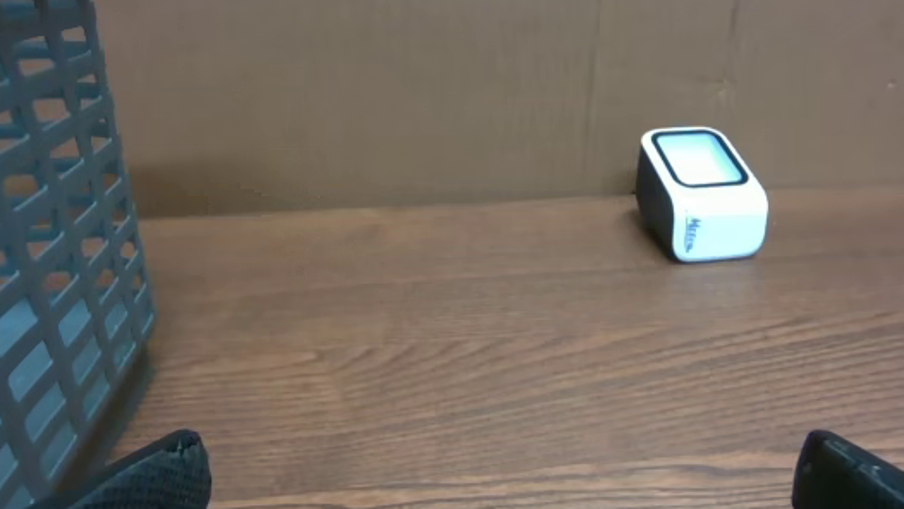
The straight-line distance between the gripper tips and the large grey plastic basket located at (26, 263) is 0.237m.
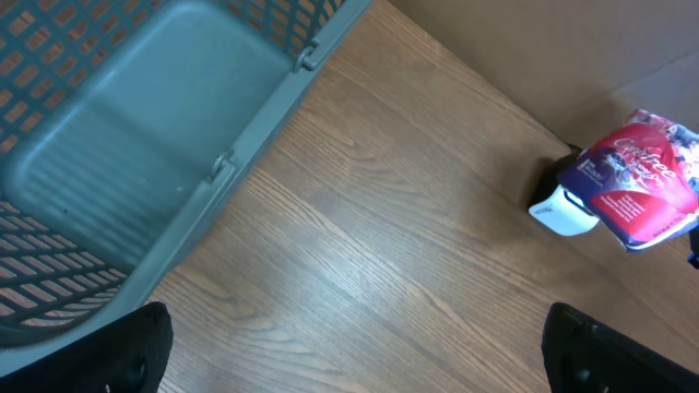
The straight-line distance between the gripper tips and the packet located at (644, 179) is 0.427m.
